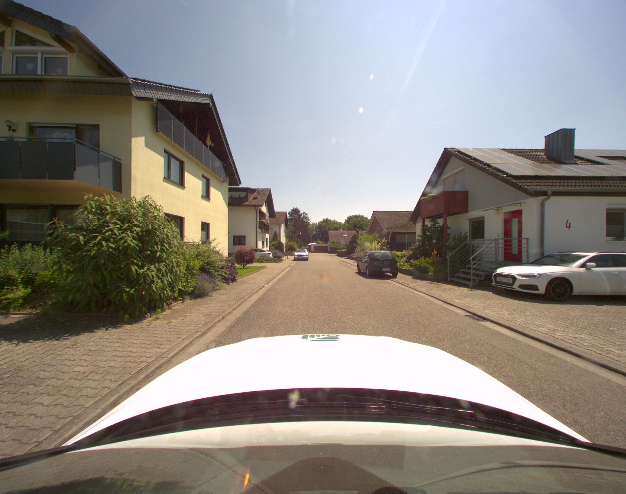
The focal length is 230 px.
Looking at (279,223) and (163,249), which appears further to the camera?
(279,223)

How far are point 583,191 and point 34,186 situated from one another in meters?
19.1

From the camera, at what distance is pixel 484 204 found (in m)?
11.4

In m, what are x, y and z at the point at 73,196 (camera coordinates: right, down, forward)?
(-8.54, -1.70, 8.20)

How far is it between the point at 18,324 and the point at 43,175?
477cm

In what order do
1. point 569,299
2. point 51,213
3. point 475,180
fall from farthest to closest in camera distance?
point 475,180, point 51,213, point 569,299

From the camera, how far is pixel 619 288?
21.9 ft

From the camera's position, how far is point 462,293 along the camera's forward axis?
25.6ft

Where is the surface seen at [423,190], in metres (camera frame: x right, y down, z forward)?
(7.54, -3.87, 16.57)

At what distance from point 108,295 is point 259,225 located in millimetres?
23813

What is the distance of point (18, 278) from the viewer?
17.4ft

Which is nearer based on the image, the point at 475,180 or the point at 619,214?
the point at 619,214

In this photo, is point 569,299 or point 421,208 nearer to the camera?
point 569,299

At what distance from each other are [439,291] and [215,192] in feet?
47.0

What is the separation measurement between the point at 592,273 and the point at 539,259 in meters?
1.54

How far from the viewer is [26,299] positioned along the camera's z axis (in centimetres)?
510

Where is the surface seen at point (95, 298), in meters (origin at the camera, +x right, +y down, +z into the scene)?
(-4.46, 1.06, 4.70)

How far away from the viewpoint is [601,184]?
8.93 m

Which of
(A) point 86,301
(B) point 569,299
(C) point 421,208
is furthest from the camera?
(C) point 421,208

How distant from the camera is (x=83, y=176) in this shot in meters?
6.81

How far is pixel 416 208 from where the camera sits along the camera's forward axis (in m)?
17.8

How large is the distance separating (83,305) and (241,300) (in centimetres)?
332

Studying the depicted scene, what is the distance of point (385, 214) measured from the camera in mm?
30509
